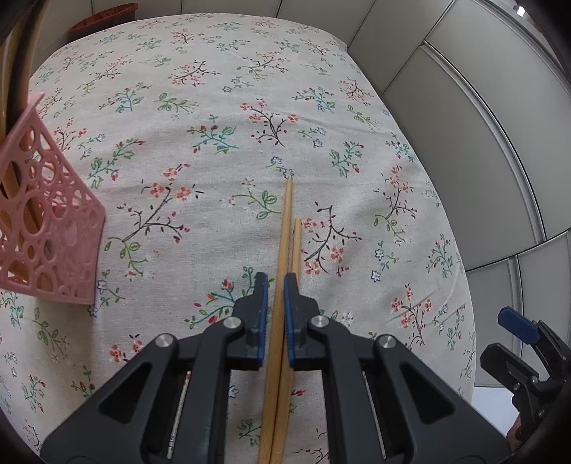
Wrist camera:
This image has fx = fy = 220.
Tell me the distance from the viewpoint to the clamped chopsticks at x=286, y=232. Measure in centimetres. Tell me briefly.
Answer: 14.3 centimetres, roughly.
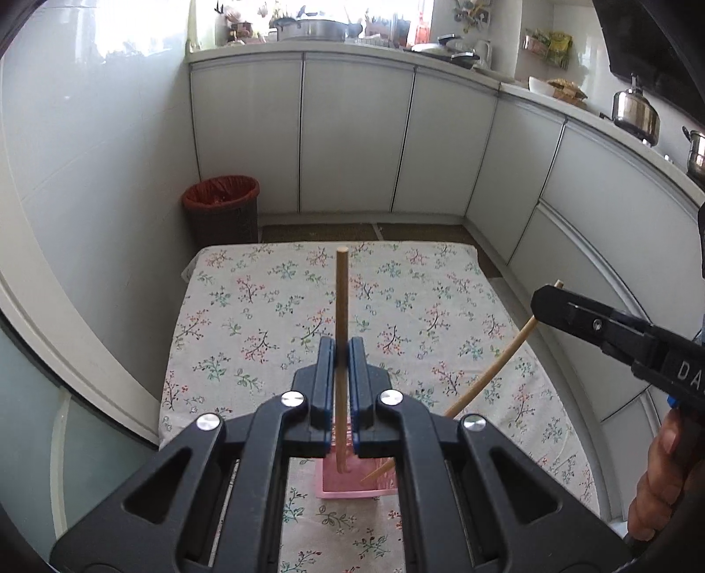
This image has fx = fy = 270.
Tell me the distance from the viewpoint to the chopstick at x=341, y=299. Measure in centimetres. Tell me briefly.
Answer: 12.0 centimetres, roughly.
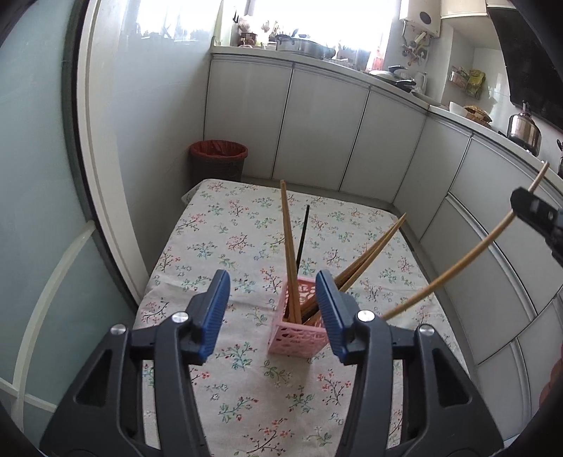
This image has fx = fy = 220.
Tell me the distance from the viewpoint to the floral tablecloth at x=225, y=218. Measure in centimetres. Tell me briefly.
Answer: 48.2 centimetres, roughly.
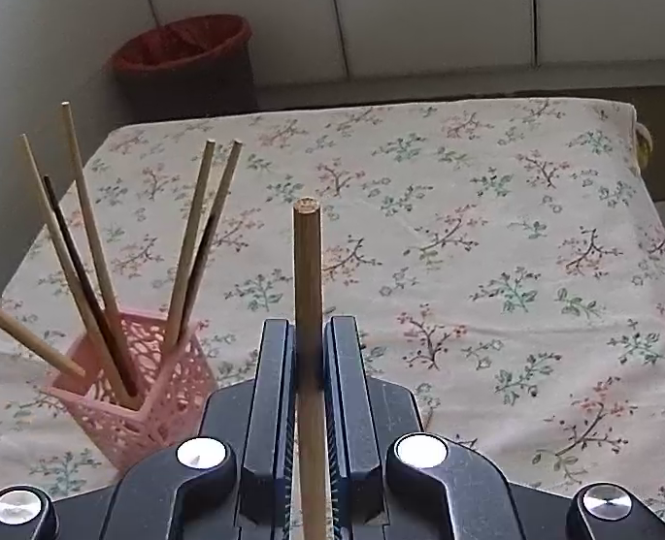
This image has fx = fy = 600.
Tell me the distance from the viewpoint to the pink perforated plastic utensil basket at x=154, y=390. Measure in centimetres. Tell me briefly.
Answer: 31.2 centimetres, roughly.
